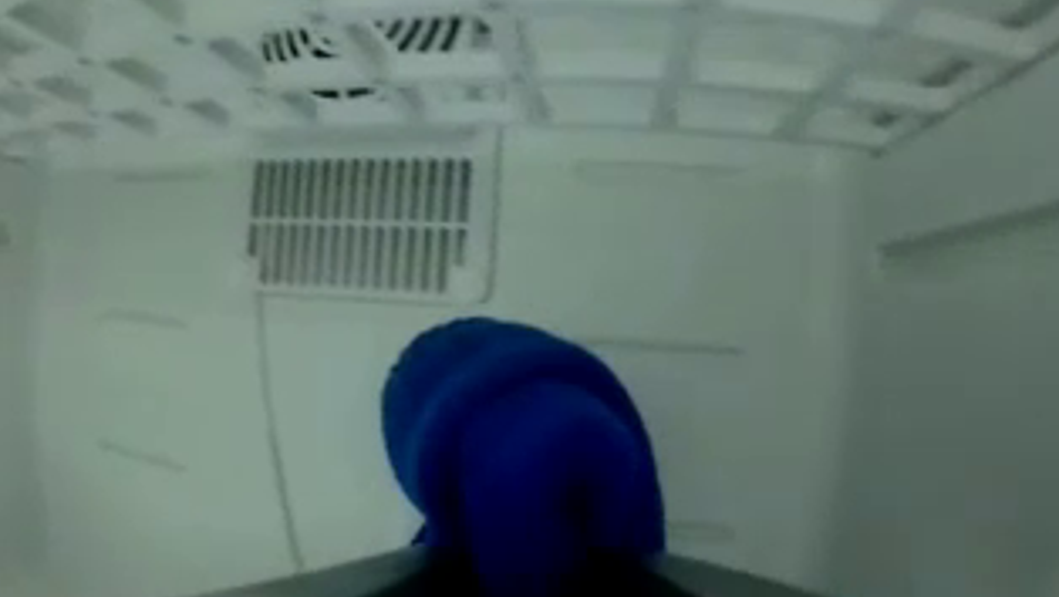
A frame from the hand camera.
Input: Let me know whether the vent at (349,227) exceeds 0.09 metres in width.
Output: no
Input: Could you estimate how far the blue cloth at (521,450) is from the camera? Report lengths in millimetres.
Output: Its depth is about 95 millimetres.
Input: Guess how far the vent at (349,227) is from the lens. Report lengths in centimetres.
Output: Depth: 18.0 centimetres.
